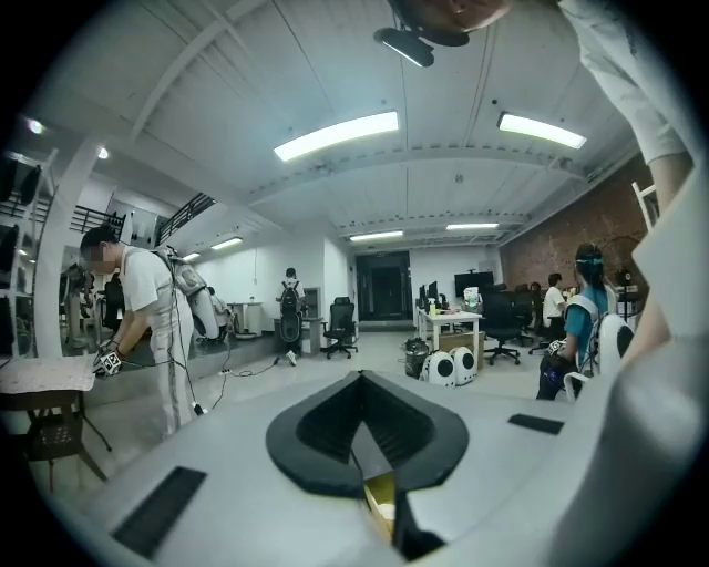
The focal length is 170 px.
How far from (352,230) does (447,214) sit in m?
2.199

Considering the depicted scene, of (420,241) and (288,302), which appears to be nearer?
(288,302)

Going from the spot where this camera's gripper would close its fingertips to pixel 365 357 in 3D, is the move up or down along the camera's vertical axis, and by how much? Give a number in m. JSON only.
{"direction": "down", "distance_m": 1.212}

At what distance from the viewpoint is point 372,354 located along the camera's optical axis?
284.3 cm

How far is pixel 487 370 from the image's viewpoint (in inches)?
67.55

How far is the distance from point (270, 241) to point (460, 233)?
4684mm

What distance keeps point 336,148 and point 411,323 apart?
438.0 centimetres

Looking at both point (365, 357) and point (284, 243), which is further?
point (284, 243)

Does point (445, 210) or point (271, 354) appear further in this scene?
point (445, 210)

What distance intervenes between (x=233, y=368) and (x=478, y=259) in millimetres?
6181

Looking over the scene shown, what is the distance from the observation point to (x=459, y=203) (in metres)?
2.850

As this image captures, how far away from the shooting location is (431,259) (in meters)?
4.571

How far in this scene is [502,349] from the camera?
199.6 centimetres

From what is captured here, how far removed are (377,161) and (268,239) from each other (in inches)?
116.00

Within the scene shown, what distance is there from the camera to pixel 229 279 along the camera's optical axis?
146.38 inches

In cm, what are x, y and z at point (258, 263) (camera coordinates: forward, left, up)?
(355.1, 226.5, 49.5)

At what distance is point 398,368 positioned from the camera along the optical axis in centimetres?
219.2

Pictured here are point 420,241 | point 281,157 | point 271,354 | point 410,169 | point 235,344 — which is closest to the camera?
point 281,157

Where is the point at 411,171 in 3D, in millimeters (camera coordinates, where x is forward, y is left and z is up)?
(2100, -804, 1652)

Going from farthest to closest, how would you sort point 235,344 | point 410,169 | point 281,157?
1. point 235,344
2. point 410,169
3. point 281,157

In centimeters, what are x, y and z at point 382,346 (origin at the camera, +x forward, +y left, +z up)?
(337.9, -55.8, -130.6)

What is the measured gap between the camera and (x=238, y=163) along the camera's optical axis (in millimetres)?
1657

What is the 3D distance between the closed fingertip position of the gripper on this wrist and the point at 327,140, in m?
1.760

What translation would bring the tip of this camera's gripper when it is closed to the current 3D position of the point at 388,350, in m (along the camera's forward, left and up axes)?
(2.917, -0.600, -1.209)

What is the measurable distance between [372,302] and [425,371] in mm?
3283

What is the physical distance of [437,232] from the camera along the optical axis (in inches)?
156.85

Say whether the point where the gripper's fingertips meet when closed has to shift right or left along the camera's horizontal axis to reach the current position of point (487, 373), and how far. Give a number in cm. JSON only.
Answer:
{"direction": "right", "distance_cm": 165.0}
